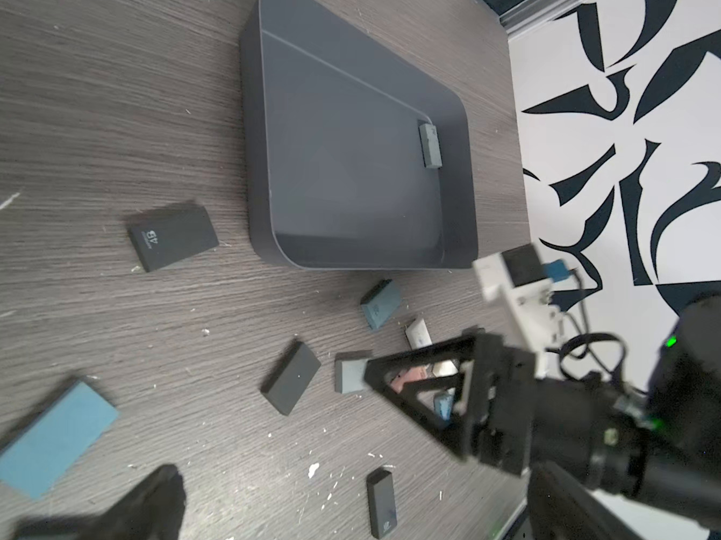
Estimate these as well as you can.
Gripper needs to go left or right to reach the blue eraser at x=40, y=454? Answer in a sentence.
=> The side of the gripper that the blue eraser at x=40, y=454 is on is the left.
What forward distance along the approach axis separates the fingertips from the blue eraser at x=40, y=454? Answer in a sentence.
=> Projected onto the approach axis, the distance from the fingertips to the blue eraser at x=40, y=454 comes to 52 mm.
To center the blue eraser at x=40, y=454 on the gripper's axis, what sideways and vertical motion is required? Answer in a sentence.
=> The in-plane displacement from the gripper axis to the blue eraser at x=40, y=454 amounts to 142 mm left and 53 mm down.
